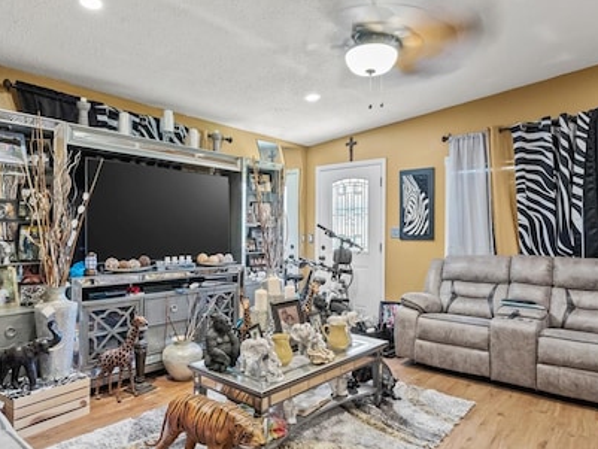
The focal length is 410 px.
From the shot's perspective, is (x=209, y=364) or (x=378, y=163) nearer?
(x=209, y=364)

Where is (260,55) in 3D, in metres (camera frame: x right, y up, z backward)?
(-0.29, 1.25, -3.04)

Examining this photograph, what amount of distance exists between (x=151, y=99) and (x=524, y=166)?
3565mm

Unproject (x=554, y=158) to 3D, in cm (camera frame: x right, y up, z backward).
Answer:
(234, 60, -385)

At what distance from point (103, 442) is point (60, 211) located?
64.1 inches

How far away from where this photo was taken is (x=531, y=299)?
144 inches

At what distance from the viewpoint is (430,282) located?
418 centimetres

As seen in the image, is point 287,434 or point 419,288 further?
point 419,288

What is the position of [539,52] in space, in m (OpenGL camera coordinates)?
(1.88, 1.35, -3.30)

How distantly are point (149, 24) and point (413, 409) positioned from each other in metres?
3.02

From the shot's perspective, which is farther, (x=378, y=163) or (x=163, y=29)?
(x=378, y=163)

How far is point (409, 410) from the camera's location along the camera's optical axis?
2.73 m

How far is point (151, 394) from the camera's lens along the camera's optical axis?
2.96m

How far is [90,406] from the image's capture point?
2.68 m

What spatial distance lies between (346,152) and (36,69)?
355cm

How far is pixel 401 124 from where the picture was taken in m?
4.94

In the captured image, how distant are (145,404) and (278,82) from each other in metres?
2.73

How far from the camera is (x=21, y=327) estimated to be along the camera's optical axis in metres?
2.70

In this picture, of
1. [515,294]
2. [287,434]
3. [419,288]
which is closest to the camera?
[287,434]

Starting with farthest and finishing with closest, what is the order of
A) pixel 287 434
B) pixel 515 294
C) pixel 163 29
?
1. pixel 515 294
2. pixel 163 29
3. pixel 287 434

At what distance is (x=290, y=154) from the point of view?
569 centimetres

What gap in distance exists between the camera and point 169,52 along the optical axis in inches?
114

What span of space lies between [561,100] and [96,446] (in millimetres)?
4597
